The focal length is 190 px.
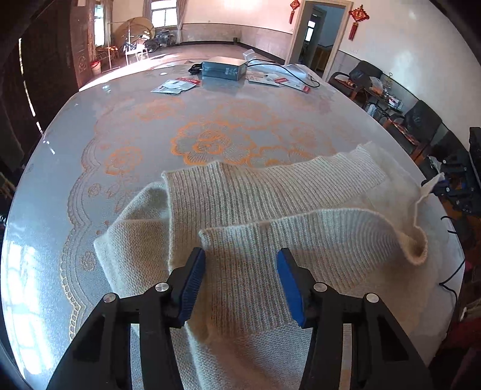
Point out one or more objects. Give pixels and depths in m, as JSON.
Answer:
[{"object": "round table", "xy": [89, 126], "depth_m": 0.245}, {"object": "cream knitted sweater", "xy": [240, 210], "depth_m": 0.147}, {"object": "grey box", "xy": [224, 70], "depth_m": 0.378}]

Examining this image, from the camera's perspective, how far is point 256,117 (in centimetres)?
29.6

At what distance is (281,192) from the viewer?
0.537 ft

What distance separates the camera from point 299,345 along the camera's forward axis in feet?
0.337

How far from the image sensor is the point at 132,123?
0.252 m

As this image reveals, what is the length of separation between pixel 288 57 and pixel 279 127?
5338 mm

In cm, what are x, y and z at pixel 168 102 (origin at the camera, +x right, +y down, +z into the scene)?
(-14.0, -19.8, 30.1)

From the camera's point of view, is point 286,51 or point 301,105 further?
point 286,51

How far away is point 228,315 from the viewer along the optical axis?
109 millimetres

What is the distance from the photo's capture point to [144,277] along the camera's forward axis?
0.363 ft

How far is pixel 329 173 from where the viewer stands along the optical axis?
0.619 ft

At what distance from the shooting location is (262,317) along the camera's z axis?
11.0cm

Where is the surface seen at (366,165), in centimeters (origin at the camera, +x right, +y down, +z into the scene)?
(17.0, -5.2, 20.4)

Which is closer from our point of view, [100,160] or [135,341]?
[135,341]

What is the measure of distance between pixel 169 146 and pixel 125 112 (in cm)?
16.2

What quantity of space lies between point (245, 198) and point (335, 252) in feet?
0.288

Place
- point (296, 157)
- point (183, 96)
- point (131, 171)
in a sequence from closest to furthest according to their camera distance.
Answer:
point (131, 171) → point (296, 157) → point (183, 96)

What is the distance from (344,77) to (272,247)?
3.747 metres
